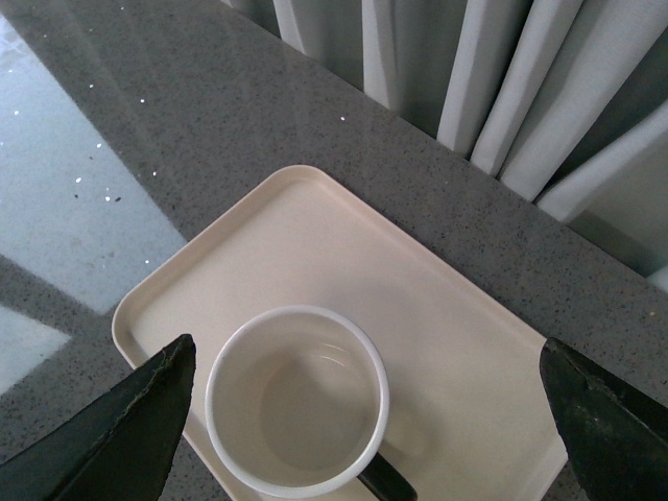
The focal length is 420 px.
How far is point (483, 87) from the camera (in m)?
0.312
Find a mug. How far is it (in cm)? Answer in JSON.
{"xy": [297, 397], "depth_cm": 29.4}
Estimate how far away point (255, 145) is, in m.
0.425
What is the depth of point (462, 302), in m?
0.333
